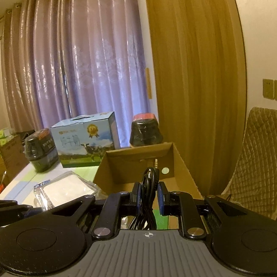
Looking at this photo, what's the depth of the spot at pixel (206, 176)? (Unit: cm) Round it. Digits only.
90
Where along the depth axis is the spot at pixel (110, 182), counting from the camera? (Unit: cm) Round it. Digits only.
48
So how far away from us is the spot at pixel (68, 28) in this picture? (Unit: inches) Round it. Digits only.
51
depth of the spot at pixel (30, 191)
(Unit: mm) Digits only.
539
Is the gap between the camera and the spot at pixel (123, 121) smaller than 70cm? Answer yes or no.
no
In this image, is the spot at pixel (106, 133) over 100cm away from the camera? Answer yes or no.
no
